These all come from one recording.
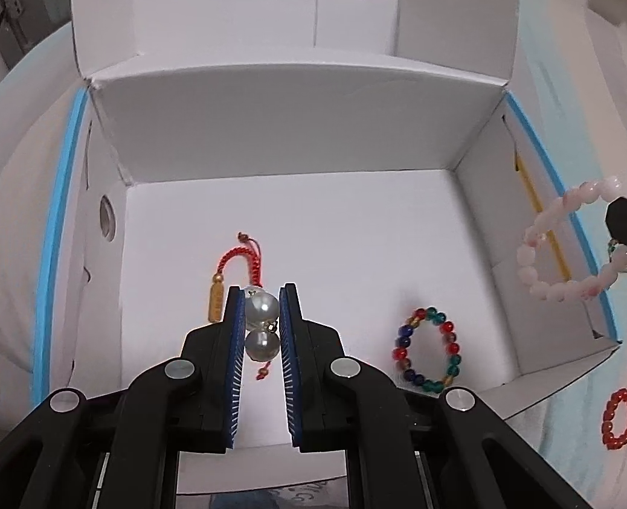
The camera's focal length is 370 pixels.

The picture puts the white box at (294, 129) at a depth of 10.9 in.
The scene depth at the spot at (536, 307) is 10.7 in.
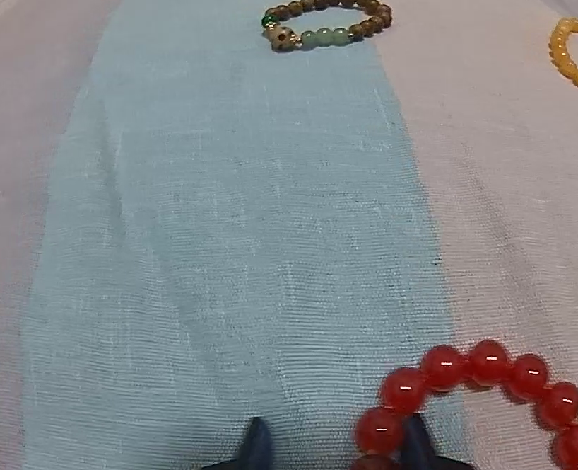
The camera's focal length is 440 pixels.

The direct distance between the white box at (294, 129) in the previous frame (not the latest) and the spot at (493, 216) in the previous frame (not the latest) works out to 7.9 in.
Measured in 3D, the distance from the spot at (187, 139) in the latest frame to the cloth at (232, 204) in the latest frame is 1.6 in.
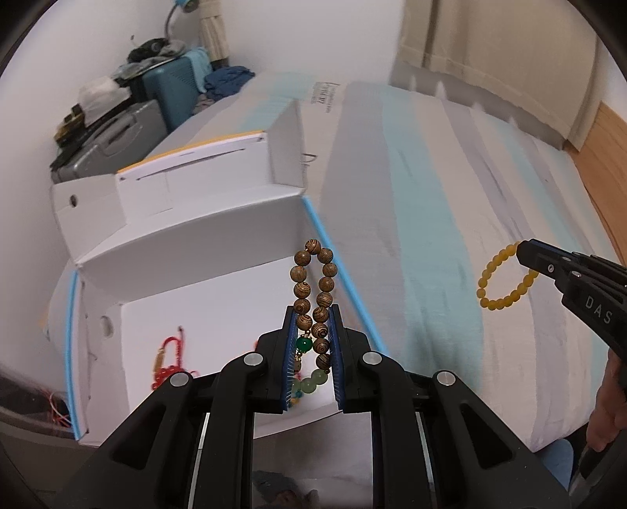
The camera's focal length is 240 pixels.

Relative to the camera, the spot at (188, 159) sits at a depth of 16.1 in.
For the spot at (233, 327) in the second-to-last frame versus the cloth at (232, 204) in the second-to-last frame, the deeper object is the cloth at (232, 204) in the second-to-last frame.
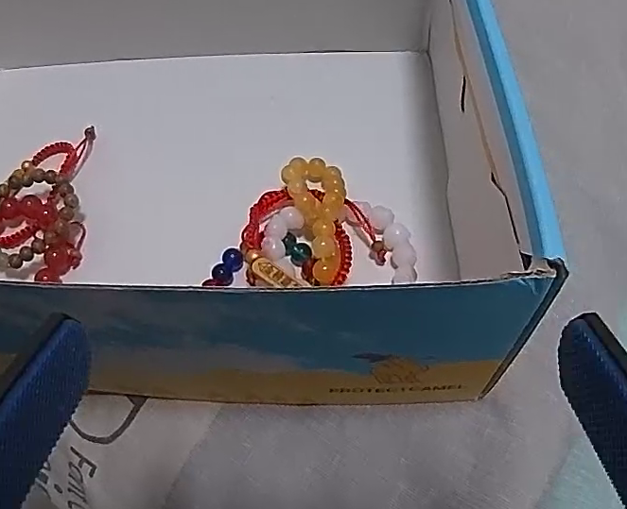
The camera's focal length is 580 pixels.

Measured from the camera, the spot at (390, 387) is 8.6 in away.
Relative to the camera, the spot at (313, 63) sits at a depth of 13.9 in.
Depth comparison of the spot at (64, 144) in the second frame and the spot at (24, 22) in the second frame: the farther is the spot at (24, 22) in the second frame.
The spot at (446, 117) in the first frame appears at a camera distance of 11.6 in.
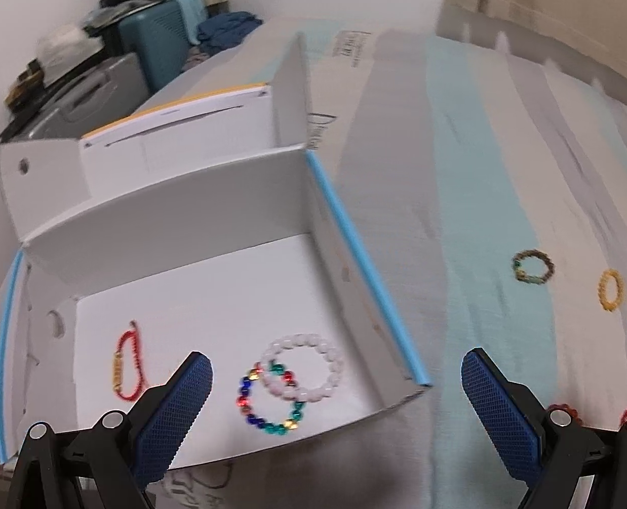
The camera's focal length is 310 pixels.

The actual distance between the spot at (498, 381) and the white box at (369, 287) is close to 4.7 in.
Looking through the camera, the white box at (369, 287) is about 7.7 in away.
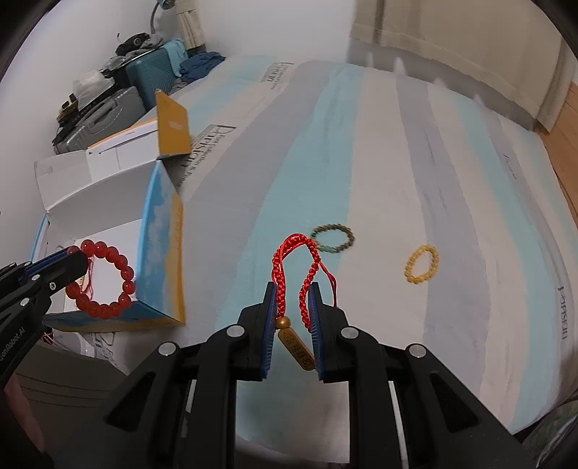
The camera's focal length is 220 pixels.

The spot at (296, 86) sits 28.2 in from the camera.
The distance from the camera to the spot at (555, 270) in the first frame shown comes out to 9.8 in.
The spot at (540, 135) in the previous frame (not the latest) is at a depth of 21.3 in.
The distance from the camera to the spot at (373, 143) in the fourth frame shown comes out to 12.4 in.
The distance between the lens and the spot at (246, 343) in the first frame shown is 4.7 in.
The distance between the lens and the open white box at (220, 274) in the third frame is 13.5 in.
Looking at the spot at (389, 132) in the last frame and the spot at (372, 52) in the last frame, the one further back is the spot at (372, 52) in the last frame.
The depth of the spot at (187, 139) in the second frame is 6.6 in.
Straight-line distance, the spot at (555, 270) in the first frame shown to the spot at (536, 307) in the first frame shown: 1.5 in.
